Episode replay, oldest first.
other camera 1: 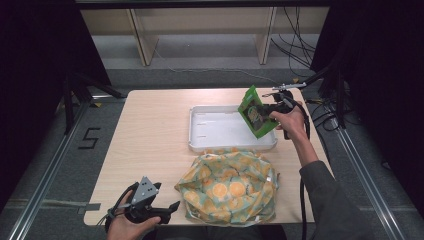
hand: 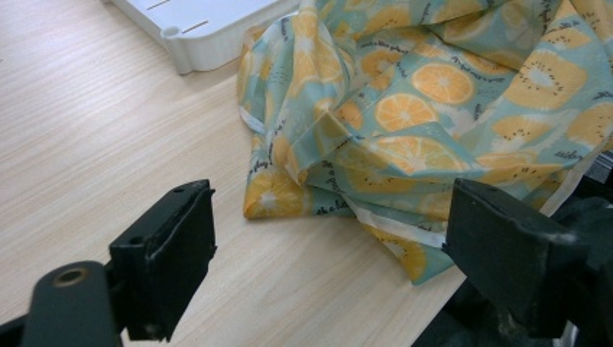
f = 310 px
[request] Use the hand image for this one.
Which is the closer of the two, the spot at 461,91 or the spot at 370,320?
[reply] spot at 370,320
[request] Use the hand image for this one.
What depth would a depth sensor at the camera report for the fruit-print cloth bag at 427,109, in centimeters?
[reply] 24.6
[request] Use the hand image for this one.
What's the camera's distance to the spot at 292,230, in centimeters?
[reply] 19.5
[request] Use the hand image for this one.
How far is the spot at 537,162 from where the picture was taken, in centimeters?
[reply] 15.5
